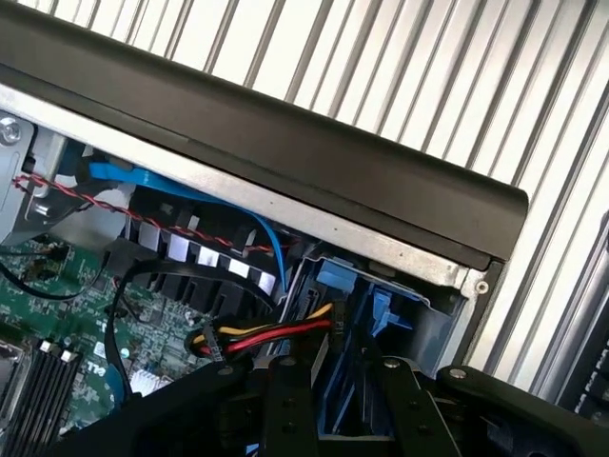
Is the spot at pixel 160,235 further back in the scene than the spot at pixel 131,299? (Y/N) N
what depth is the spot at pixel 488,371 at about 317 mm
Which of the spot at pixel 187,412 and the spot at pixel 572,378 is the camera farther from? the spot at pixel 572,378
